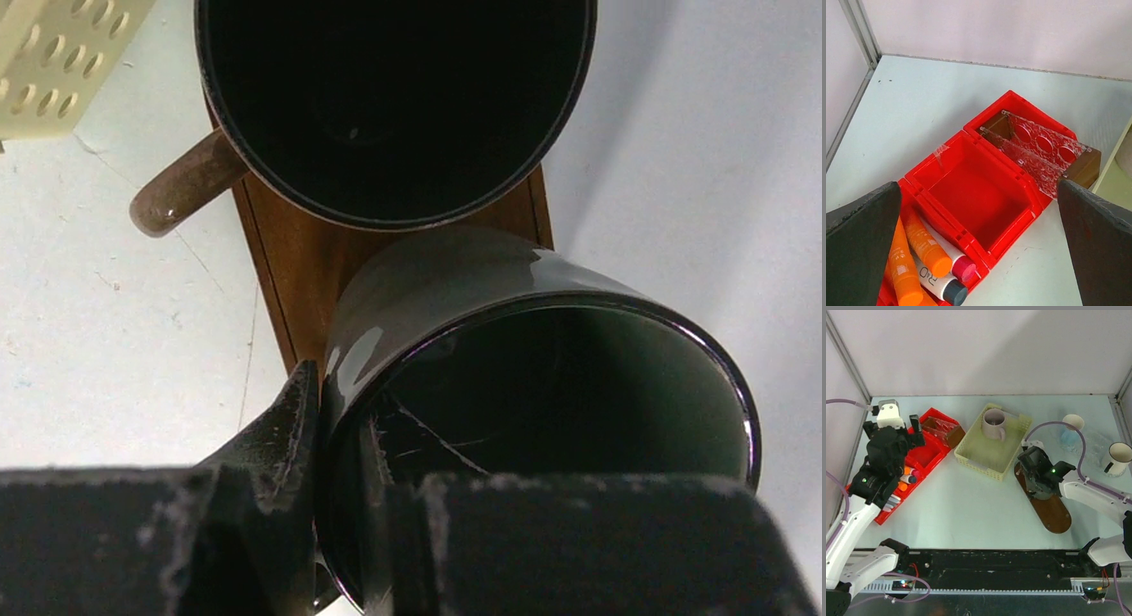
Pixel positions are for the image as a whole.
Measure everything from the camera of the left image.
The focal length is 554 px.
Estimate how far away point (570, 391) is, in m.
0.17
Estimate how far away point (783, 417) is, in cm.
24.1
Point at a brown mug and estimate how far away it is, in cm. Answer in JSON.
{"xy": [394, 103], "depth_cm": 17.0}
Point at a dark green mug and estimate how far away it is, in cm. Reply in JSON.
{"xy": [562, 372], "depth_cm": 17.7}
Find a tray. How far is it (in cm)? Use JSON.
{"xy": [302, 276], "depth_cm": 18.8}
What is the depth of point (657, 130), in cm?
20.6
